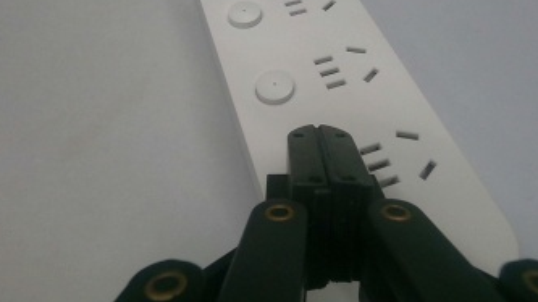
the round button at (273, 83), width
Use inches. 0.6
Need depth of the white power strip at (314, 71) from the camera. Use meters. 0.134
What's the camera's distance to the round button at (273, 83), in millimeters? 131
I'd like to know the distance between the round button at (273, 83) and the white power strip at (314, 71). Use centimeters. 1.6
